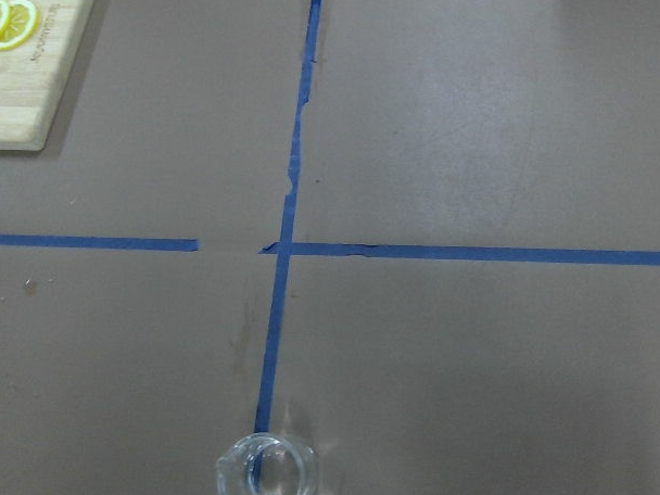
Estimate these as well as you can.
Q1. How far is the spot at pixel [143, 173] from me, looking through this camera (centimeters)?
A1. 43 centimeters.

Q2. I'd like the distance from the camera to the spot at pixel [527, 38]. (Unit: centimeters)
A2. 41 centimeters.

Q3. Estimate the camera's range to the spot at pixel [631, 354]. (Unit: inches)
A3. 13 inches.

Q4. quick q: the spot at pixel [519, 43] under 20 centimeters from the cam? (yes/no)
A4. No.

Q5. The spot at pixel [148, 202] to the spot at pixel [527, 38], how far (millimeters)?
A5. 345 millimeters.

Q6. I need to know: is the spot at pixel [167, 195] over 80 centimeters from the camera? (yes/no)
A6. No.

